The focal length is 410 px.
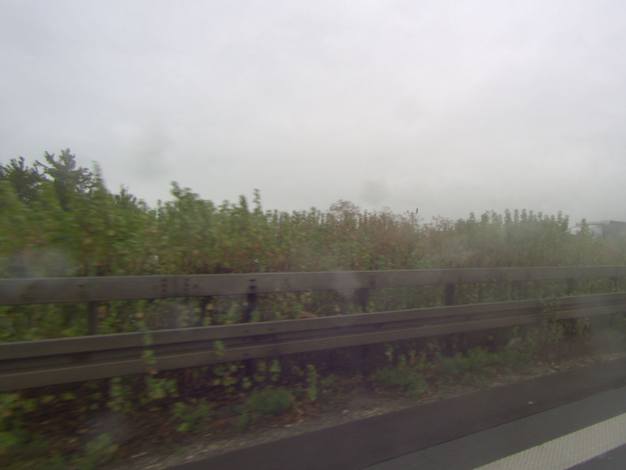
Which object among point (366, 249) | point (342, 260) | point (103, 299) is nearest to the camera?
point (103, 299)

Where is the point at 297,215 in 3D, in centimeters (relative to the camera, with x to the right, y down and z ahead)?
(-16, -20, 435)

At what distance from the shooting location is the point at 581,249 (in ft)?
20.9

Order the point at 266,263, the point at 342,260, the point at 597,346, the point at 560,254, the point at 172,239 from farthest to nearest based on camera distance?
the point at 560,254
the point at 597,346
the point at 342,260
the point at 266,263
the point at 172,239

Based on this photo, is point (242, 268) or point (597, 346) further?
point (597, 346)

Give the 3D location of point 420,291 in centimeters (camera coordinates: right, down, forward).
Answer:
(135, 67, 499)

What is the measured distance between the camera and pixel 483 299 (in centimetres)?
517

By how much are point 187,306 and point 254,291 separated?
60cm

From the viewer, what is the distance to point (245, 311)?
372 cm

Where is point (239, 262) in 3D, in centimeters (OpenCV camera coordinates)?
(-71, 25, 400)

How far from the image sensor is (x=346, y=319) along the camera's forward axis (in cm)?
410

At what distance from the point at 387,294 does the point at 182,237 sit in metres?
2.30

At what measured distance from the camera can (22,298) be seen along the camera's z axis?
123 inches

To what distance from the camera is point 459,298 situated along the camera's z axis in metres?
5.04

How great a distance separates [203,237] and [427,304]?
112 inches

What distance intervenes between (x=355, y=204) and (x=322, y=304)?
199cm

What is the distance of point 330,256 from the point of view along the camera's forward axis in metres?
4.56

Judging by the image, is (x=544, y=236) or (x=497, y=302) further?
(x=544, y=236)

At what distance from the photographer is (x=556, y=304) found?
5.10m

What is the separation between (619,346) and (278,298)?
543 cm

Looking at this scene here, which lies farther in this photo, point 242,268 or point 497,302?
point 497,302

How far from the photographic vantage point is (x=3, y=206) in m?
27.6

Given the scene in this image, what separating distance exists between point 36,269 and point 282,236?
90.0 inches
